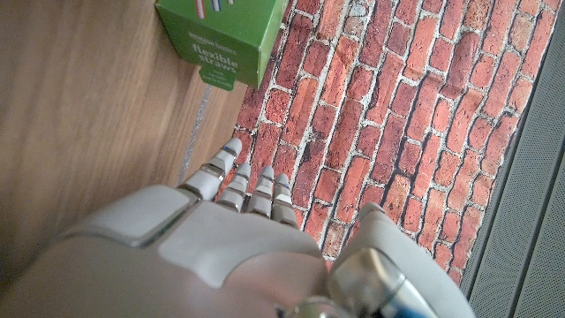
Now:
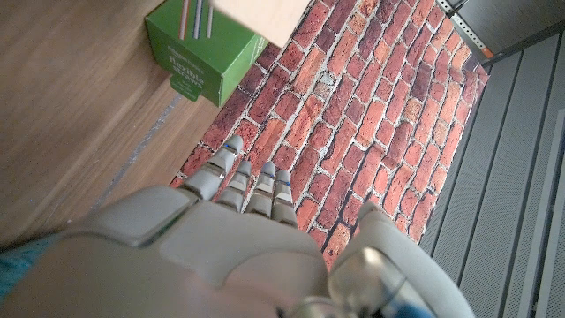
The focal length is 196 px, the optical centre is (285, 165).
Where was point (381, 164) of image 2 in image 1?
[440, 96]
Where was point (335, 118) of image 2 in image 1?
[374, 57]
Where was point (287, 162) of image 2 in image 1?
[328, 124]
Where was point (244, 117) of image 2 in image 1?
[272, 86]
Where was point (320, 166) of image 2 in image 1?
[366, 118]
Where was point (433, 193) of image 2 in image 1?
[514, 114]
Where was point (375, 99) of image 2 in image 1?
[423, 15]
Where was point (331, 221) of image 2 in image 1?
[387, 174]
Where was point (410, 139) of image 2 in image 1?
[476, 54]
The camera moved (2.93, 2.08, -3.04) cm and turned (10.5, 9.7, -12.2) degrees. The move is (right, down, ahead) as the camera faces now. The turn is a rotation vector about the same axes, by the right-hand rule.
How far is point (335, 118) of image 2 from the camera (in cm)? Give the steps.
In image 1: (374, 57)
Lens distortion: small, but non-square pixels can throw off triangulation
Depth ≈ 67.6 cm
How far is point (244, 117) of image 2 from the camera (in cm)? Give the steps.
In image 1: (272, 86)
Lens distortion: small
Corrected for the turn = (272, 86) rotated by (-10.5, -9.7, 12.2) degrees = (253, 120)
Shift in x = 253 - 244 = 9 px, too small to triangulate
Depth ≈ 59.6 cm
